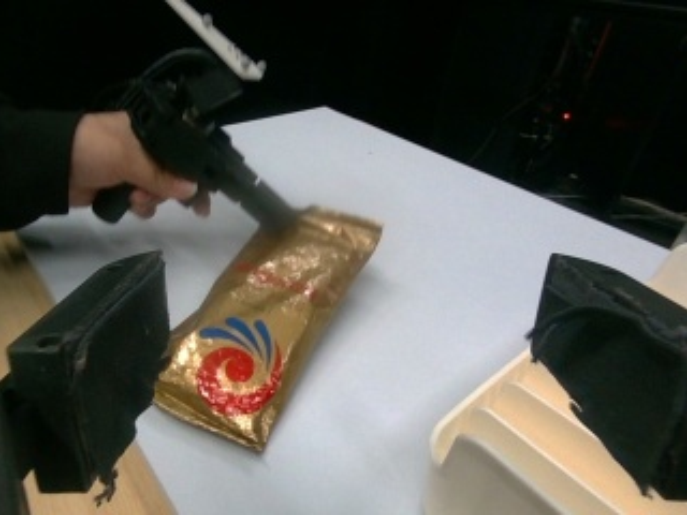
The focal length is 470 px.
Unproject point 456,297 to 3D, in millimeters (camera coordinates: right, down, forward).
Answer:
(90, 32, 387)

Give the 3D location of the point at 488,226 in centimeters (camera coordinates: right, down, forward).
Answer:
(14.7, -3.2, 49.1)

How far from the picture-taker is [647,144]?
1828mm

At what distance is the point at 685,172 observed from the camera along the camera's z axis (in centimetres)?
181.2

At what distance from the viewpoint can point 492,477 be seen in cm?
17.1

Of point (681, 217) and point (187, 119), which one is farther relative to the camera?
point (681, 217)

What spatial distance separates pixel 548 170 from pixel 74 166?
2.039 metres

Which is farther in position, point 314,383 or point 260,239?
point 260,239

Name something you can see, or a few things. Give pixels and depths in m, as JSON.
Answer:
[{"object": "packet", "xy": [265, 312], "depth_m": 0.299}, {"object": "cream tray", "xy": [503, 421], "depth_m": 0.210}]

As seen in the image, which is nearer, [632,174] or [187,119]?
[187,119]

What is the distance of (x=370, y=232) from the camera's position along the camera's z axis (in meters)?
0.355

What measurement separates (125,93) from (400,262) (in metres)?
0.256

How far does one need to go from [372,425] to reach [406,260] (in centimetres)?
18.0

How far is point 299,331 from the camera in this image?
30.2 cm

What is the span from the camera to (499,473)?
168 millimetres

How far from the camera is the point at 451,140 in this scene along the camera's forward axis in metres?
1.650

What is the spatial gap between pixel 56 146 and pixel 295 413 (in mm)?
231

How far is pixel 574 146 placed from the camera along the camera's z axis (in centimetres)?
205.5
